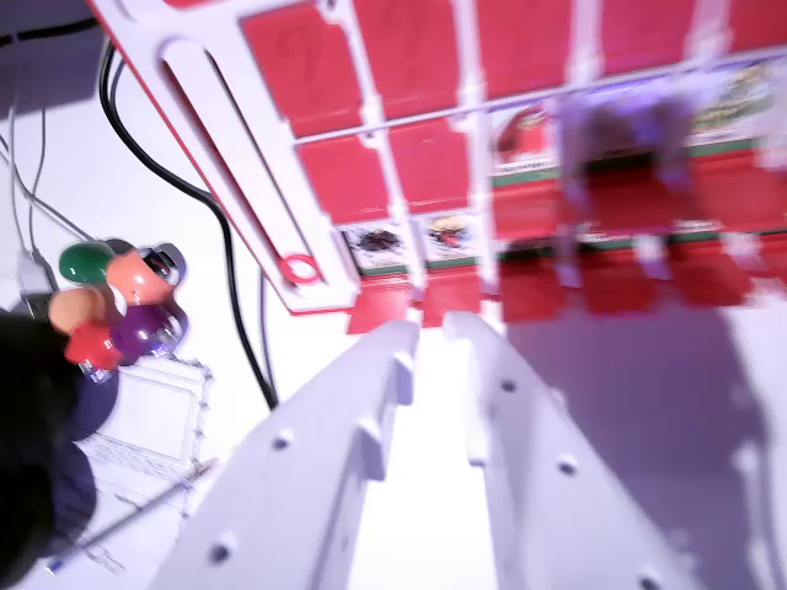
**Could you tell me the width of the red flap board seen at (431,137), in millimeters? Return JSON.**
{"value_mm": 25}

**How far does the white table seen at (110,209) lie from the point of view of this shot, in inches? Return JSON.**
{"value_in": 10.0}

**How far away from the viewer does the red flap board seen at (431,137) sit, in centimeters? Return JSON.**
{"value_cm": 14.2}

